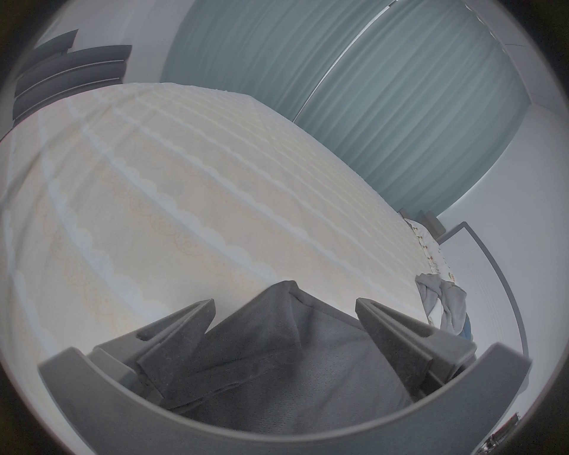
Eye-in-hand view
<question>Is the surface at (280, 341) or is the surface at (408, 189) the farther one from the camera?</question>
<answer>the surface at (408, 189)</answer>
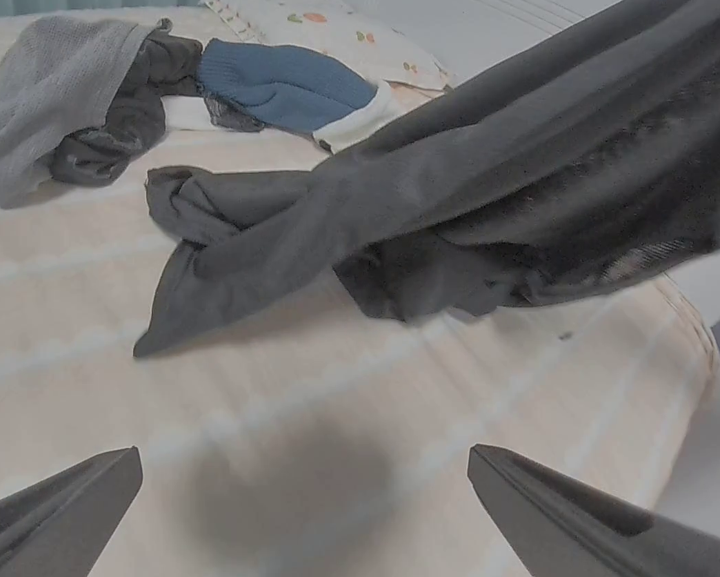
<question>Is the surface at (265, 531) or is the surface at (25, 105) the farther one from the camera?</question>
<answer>the surface at (25, 105)</answer>
